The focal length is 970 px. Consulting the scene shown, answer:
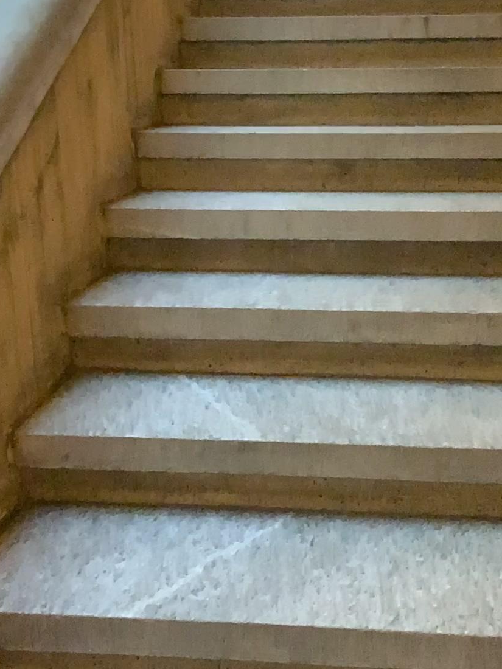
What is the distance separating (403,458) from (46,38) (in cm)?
117

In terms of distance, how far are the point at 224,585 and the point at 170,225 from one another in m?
0.99

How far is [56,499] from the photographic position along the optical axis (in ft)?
5.81

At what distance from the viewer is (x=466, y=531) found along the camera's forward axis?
5.37 ft

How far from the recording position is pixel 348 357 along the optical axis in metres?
1.97

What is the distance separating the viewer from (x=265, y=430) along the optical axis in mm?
1693

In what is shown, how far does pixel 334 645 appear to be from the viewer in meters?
1.39

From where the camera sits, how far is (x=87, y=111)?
85.9 inches

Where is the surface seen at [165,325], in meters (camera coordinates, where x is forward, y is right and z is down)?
(2.03, -0.18, -0.02)

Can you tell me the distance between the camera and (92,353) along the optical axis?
205cm

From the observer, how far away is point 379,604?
1.41m

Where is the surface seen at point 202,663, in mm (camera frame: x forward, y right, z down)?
(1459, -73, 493)

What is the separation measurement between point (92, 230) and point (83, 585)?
962mm

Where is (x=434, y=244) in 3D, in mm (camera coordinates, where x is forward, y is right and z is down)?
(2174, 414, -204)

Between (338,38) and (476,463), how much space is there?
1.83 metres

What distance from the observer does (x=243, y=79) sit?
113 inches
